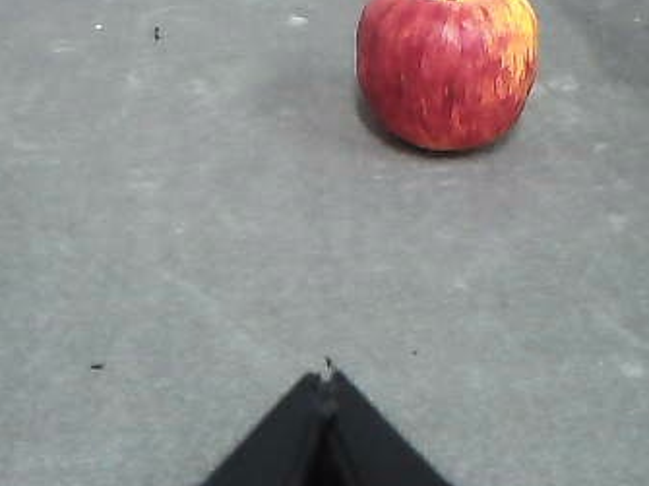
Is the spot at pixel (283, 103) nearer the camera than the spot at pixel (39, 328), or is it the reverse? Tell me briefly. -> The spot at pixel (39, 328) is closer.
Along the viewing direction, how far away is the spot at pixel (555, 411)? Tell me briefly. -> Around 26.4 centimetres.
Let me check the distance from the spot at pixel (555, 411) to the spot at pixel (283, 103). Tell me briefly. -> approx 20.6 centimetres
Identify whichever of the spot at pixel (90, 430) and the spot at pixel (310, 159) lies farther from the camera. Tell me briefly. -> That's the spot at pixel (310, 159).
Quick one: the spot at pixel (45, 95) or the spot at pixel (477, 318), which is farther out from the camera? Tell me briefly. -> The farther one is the spot at pixel (45, 95).
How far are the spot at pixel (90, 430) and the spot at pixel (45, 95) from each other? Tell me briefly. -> The distance is about 21.0 centimetres.
